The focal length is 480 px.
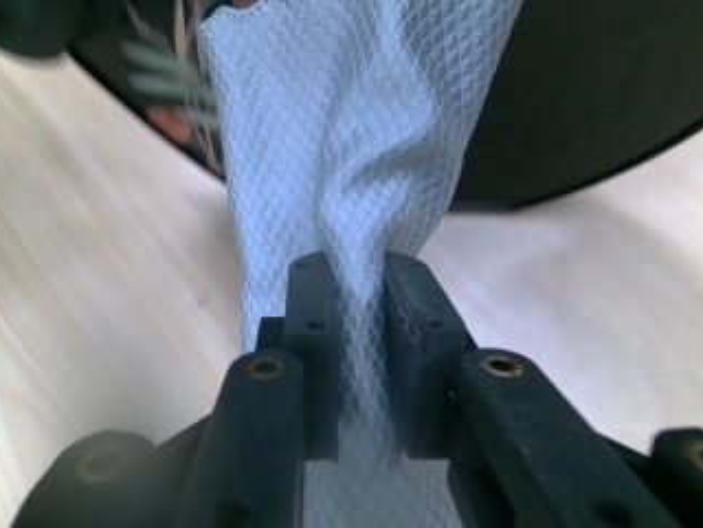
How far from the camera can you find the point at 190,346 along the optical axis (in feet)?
0.578

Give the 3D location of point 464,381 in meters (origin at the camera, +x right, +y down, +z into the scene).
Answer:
(0.015, 0.016, 0.066)

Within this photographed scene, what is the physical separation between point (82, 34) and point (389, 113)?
86 millimetres

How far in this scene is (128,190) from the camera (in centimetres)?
19.5

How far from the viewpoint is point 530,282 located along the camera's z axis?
0.606ft

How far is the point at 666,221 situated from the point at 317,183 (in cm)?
15.7

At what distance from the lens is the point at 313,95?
10.2cm

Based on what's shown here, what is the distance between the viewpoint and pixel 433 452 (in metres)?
0.077

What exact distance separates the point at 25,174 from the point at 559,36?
20.9cm

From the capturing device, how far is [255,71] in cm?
10.4

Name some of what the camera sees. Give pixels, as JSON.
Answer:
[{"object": "pale blue mesh cloth", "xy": [352, 133]}]

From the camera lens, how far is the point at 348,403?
0.086 metres

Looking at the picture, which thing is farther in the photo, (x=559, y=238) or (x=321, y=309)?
(x=559, y=238)

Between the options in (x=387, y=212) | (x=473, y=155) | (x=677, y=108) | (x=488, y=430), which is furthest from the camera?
(x=473, y=155)

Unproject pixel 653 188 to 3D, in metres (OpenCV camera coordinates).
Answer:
(0.118, -0.030, 0.196)

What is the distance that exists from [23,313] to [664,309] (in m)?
0.244

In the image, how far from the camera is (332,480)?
8.5 centimetres

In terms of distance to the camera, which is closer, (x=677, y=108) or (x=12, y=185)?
(x=677, y=108)
